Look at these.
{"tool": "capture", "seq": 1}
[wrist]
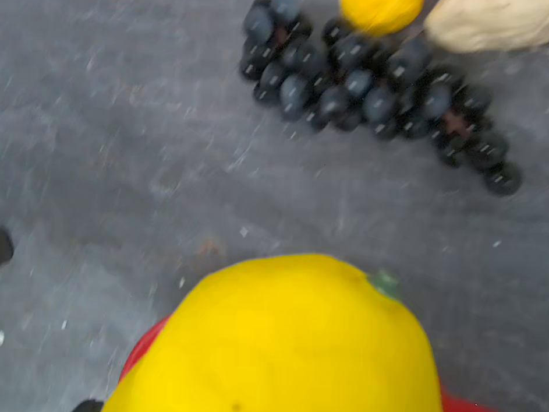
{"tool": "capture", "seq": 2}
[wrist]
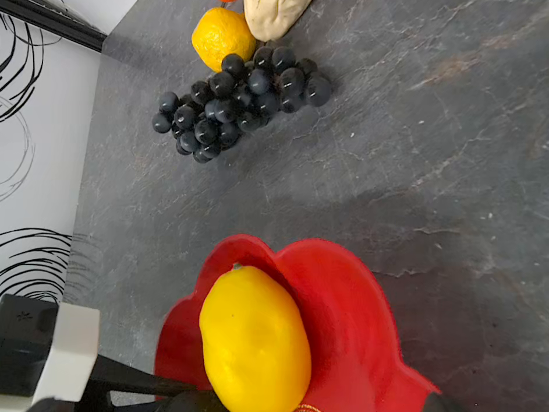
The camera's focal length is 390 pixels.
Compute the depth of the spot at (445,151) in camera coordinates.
21.7 centimetres
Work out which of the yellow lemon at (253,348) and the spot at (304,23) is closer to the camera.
The yellow lemon at (253,348)
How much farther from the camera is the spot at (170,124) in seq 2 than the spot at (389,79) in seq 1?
13.6 centimetres
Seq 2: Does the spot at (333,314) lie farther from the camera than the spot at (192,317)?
No
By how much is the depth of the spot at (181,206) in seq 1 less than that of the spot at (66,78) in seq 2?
51.0 centimetres
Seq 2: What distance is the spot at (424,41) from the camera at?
23.6 centimetres
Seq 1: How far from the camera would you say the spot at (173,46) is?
31.4 centimetres
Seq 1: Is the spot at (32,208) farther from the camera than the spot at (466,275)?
Yes
